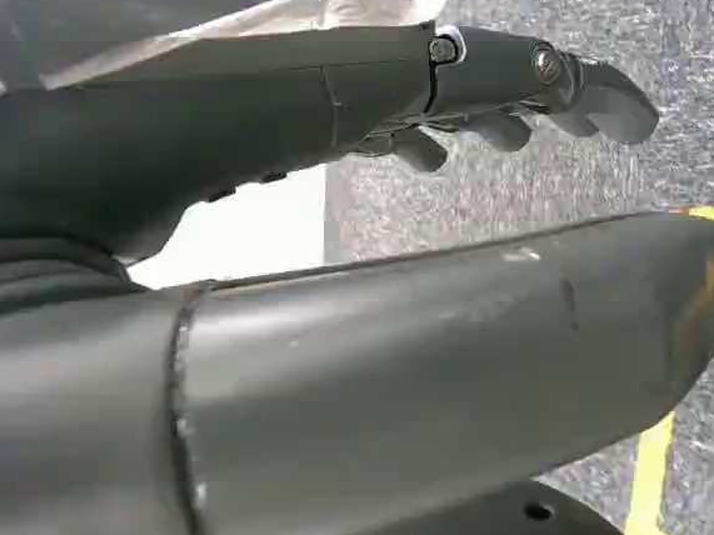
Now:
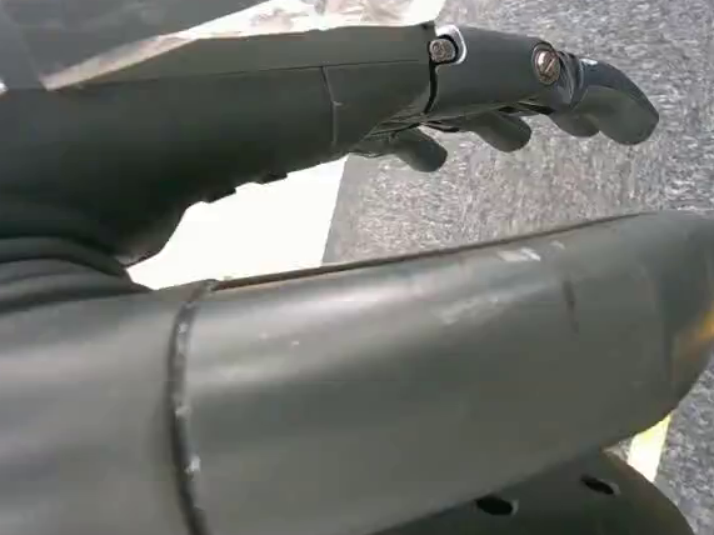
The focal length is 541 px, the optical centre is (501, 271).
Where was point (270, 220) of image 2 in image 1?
[265, 196]
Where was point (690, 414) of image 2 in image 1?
hidden
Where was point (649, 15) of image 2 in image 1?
out of view
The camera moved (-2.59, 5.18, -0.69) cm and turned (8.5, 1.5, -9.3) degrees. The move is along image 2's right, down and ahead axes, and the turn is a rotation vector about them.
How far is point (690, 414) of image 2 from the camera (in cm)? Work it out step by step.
In image 1: hidden, so can't triangulate
Depth by eye ≈ 67.4 cm
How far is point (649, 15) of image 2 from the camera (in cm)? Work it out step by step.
In image 1: out of view, so can't triangulate
Depth by eye ≈ 81.9 cm
